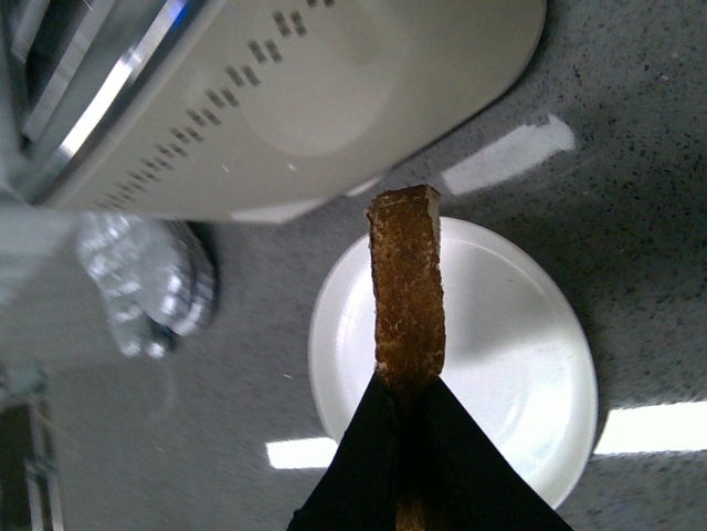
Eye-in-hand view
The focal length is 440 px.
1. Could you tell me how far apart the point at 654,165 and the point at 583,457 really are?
13.9 cm.
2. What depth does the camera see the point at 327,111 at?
19.0 cm.
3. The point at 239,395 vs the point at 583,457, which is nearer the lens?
The point at 583,457.
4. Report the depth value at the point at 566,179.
22.2 cm.
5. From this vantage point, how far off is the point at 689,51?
18.8 cm.
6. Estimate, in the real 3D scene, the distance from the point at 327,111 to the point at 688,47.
15.9 cm.
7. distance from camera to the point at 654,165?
19.8 cm.
